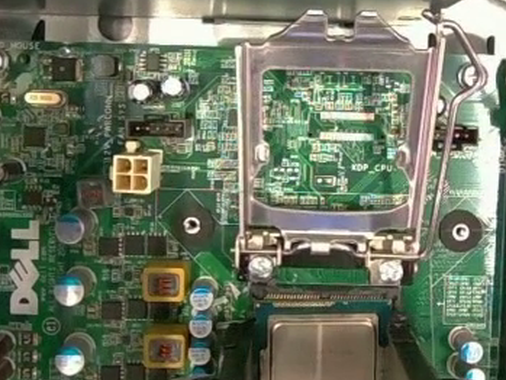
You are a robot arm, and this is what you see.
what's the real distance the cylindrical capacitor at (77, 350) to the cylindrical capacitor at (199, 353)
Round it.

~3 cm

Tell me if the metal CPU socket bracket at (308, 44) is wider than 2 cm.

yes

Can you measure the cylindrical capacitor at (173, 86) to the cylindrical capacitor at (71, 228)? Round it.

5 cm

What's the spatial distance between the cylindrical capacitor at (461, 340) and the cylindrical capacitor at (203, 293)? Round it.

About 7 cm.

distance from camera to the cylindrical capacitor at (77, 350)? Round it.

Around 15 cm.

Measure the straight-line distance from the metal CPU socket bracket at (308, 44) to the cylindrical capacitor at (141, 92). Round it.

The distance is about 5 cm.

